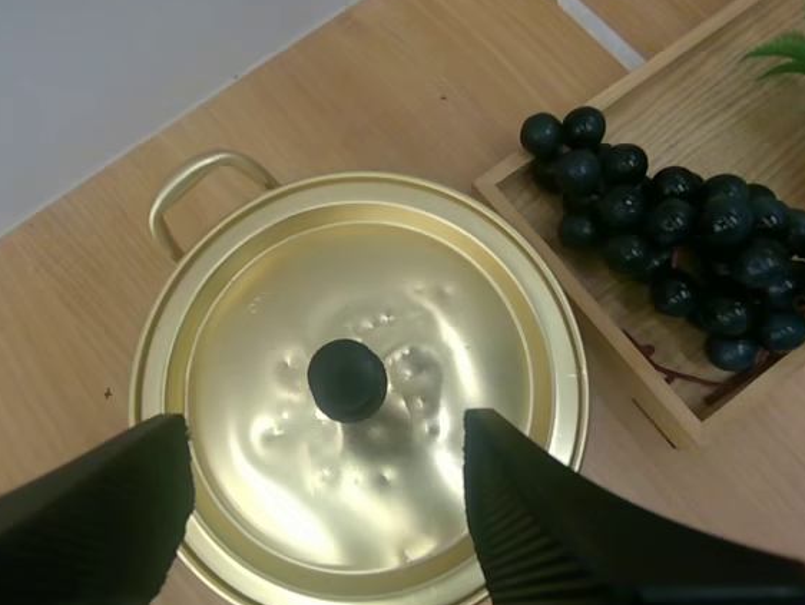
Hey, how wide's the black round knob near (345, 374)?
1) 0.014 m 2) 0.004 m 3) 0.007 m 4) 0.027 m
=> 4)
